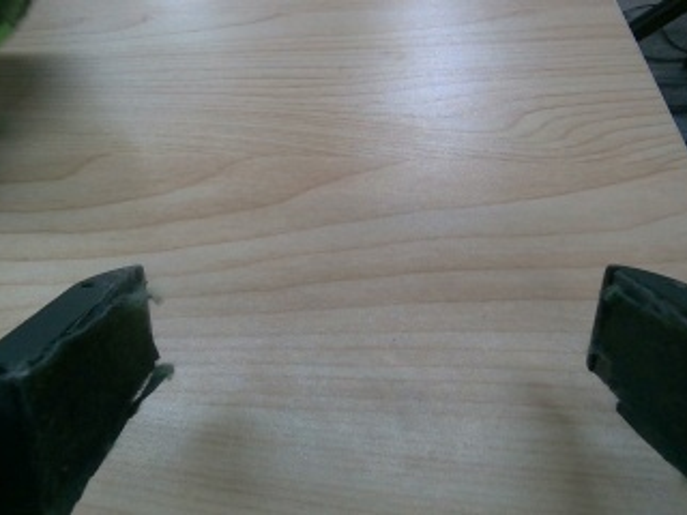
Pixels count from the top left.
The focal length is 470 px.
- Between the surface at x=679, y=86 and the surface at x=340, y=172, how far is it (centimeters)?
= 145.1
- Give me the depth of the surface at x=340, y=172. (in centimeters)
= 15.7
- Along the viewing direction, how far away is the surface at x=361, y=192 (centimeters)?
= 15.1
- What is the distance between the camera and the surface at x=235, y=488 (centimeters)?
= 10.2
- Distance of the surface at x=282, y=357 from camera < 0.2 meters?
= Yes.
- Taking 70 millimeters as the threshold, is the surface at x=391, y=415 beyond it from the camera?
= Yes.
